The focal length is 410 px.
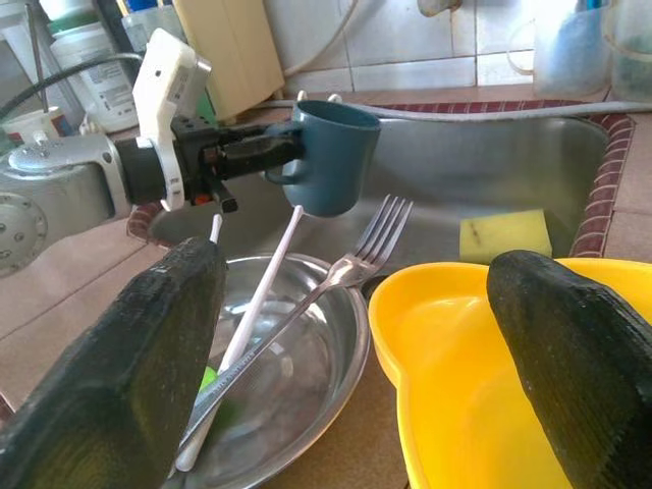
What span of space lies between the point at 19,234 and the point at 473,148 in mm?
435

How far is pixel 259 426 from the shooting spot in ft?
0.585

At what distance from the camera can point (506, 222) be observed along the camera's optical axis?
47.3 centimetres

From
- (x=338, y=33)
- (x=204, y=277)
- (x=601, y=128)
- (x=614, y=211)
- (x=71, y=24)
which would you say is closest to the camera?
(x=204, y=277)

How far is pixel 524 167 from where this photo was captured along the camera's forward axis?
45.2 centimetres

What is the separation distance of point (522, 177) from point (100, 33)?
69.9 cm

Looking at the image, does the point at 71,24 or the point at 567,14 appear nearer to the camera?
the point at 567,14

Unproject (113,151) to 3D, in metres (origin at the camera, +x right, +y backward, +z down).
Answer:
(-0.132, -0.256, -0.055)

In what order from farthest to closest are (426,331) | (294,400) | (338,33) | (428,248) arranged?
(338,33) > (428,248) > (294,400) > (426,331)

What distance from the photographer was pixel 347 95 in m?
0.623

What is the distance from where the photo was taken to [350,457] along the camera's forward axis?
16.1 centimetres

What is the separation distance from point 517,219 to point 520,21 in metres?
0.223

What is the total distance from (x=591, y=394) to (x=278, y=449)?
0.455 feet

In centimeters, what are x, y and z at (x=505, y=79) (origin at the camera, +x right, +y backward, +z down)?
(22.2, -49.9, -19.4)

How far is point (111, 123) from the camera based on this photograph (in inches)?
29.13

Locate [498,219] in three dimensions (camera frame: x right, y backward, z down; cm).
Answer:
(20.5, -48.1, -2.3)

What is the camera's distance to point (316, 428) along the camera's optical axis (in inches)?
5.58

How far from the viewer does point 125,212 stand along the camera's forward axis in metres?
0.276

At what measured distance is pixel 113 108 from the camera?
28.74 inches

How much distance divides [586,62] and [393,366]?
1.366ft

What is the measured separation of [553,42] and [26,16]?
31.34 inches

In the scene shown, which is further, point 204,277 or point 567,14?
point 567,14

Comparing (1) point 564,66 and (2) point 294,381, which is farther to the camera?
(1) point 564,66
